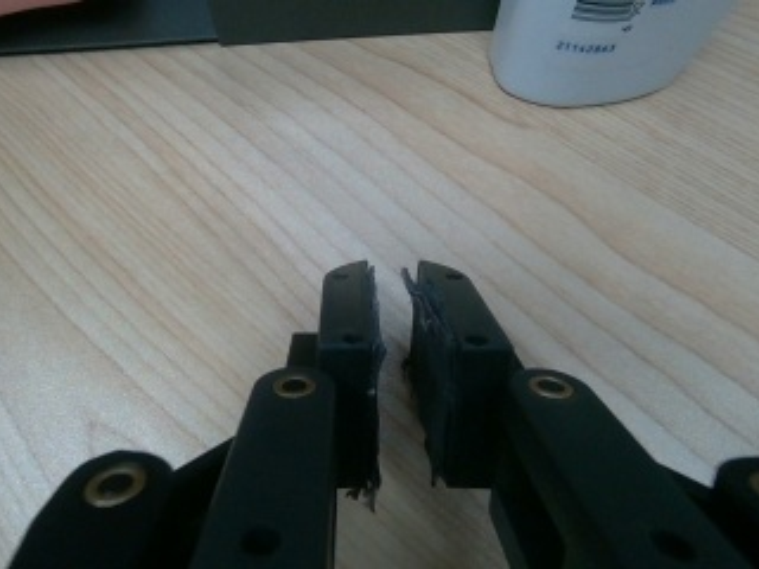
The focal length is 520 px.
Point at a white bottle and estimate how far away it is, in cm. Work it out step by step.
Pixel: (584, 53)
Edge pixels: (492, 53), (693, 53)
Apparent size = 693 - 492 = 201 px
Physical size: about 5.0 cm
Depth = focal length * physical size / apparent size = 520 * 5.0 / 201 = 12.9 cm
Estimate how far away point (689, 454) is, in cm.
10.0
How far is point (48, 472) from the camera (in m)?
0.105
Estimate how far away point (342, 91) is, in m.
0.149
